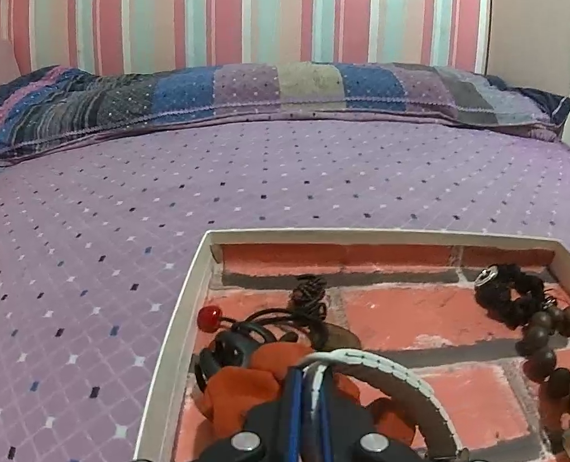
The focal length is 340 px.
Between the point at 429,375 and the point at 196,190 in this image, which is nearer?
the point at 429,375

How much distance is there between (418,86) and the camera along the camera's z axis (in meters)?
0.86

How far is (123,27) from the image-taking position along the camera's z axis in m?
1.23

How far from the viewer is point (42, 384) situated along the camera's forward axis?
17.1cm

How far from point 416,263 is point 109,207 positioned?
1.209 feet

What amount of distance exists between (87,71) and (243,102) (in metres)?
1.06

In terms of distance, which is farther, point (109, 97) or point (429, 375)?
point (109, 97)

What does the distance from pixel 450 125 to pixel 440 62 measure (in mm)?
739

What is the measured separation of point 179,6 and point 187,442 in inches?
62.50

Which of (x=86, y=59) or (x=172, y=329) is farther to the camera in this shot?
(x=86, y=59)

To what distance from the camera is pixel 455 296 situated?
0.790 feet

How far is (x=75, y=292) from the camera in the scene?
0.26m

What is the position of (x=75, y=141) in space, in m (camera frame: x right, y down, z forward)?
(-0.573, -0.268, 0.798)

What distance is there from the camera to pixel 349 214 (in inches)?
14.05

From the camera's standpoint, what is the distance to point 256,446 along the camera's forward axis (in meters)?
0.07

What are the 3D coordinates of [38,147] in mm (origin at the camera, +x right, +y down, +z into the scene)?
(-714, -273, 794)

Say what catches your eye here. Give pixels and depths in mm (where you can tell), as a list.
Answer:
- white watch strap (395, 371)
- tray (173, 343): 172 mm

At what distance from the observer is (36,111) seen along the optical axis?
859mm
